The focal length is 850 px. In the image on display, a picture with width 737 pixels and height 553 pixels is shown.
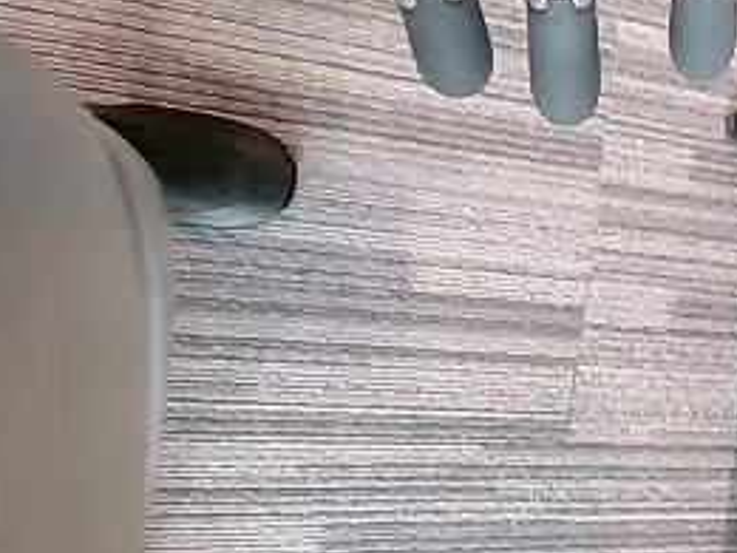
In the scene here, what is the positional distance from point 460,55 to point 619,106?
0.43 metres

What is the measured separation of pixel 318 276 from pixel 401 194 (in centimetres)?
7.0

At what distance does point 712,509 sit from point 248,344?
0.35 meters

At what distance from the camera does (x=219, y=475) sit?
0.56 meters

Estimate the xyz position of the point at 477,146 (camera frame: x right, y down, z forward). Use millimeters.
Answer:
(70, -84, 551)

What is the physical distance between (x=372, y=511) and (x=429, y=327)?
12.1cm

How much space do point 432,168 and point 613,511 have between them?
0.895 ft

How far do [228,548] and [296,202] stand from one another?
0.21m

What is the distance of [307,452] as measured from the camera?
56.1 centimetres

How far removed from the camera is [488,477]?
577 mm

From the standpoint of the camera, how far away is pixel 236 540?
1.845ft

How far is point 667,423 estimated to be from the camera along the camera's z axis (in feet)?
1.94

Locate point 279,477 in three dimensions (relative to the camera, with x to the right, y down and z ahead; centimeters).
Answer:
(-4.9, 12.1, 56.1)

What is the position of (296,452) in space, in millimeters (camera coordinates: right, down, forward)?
(-39, 106, 561)

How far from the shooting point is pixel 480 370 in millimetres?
569

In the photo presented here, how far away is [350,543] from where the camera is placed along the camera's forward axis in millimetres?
571

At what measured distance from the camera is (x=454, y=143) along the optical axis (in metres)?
0.55

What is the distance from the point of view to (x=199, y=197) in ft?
1.68
